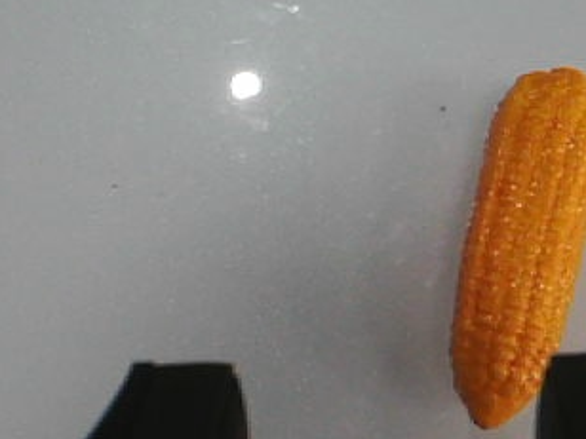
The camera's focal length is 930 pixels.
Q: Please report the distance between the lens and the corn seen at 533,238. Use mm.
A: 322 mm
Q: Out of the spot at pixel 577,113 and the spot at pixel 234,177, which is closer in?
A: the spot at pixel 577,113
Q: I'd like to know the distance between the corn seen at 533,238 and the spot at pixel 577,113. Use mm.
A: 51 mm
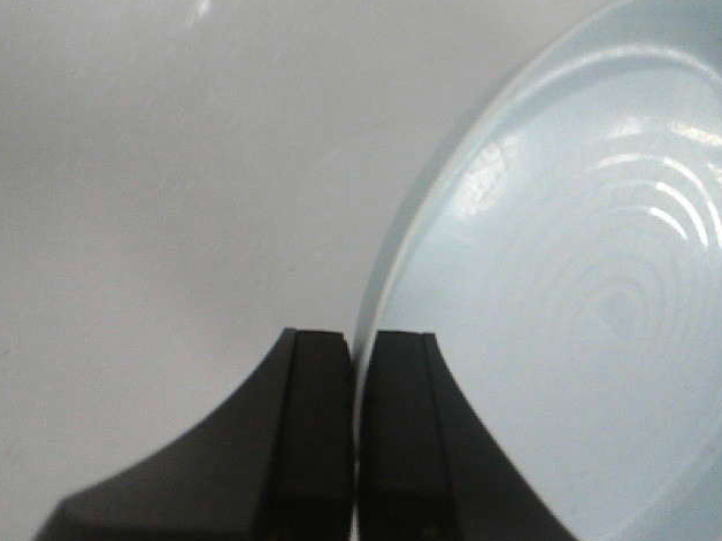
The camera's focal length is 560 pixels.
Q: Please report the distance between the lens and the plate seen at 567,294. Use mm.
A: 154 mm
Q: Out of the spot at pixel 53,386 and the spot at pixel 663,188, which is closer in?
A: the spot at pixel 663,188
Q: I'd like to know the distance between the spot at pixel 53,386 and the plate seen at 567,294. Use mm.
A: 202 mm
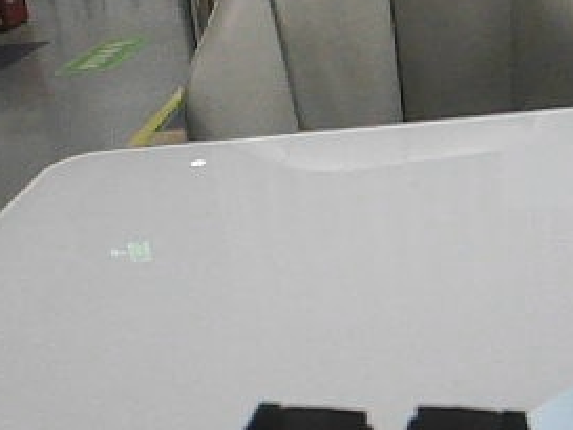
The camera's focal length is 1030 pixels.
Q: Please report the distance between the lens and the spot at pixel 395,51. Use mm.
A: 1151 mm
Q: Out of the spot at pixel 456,133 and the spot at pixel 80,259, which is closer in?
A: the spot at pixel 80,259
Q: I'd like to know the distance between the spot at pixel 80,259 and the spot at pixel 345,191. Use mm.
A: 193 mm
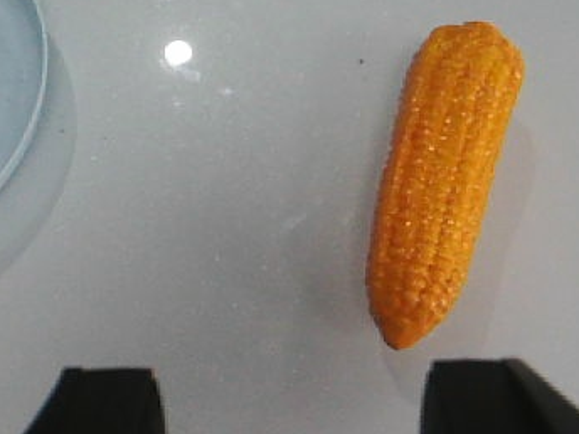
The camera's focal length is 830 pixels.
Q: Please report the distance between the lens and the spot at pixel 463,249. Use mm.
A: 315 mm
Q: Out of the spot at pixel 488,424 and the spot at pixel 525,27, which is closer in?
A: the spot at pixel 488,424
Q: I'd like to know the distance between the spot at pixel 155,286 and the corn seen at 448,177. Use mm.
A: 129 mm
